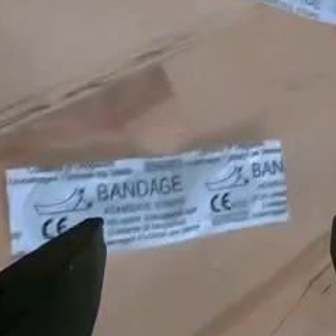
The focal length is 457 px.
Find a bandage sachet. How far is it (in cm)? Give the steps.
Position in the image: (145, 196)
Endpoints: (9, 216), (286, 186)
Span in the image = sqrt((286 - 9)^2 + (216 - 186)^2) = 279 px
Real span: about 9.0 cm
Distance = focal length * real span / span in the image = 457 * 9.0 / 279 = 14.7 cm
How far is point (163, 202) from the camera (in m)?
0.142
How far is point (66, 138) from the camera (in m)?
0.133
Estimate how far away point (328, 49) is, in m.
0.175
